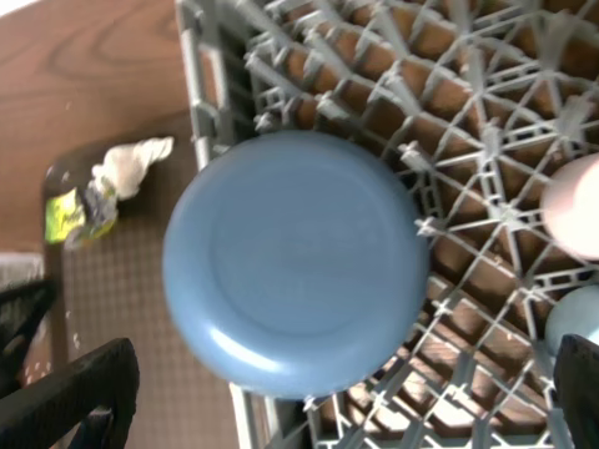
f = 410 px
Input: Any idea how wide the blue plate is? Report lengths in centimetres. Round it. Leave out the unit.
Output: 18
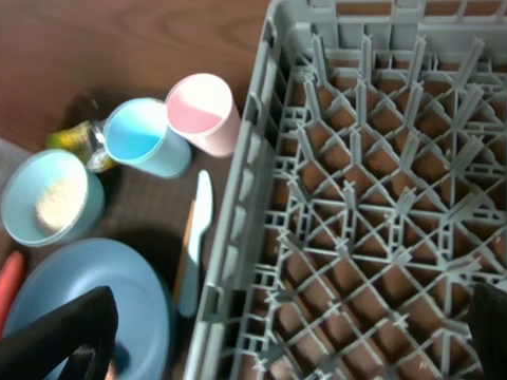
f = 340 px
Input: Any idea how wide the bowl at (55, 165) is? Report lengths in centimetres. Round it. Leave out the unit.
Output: 12
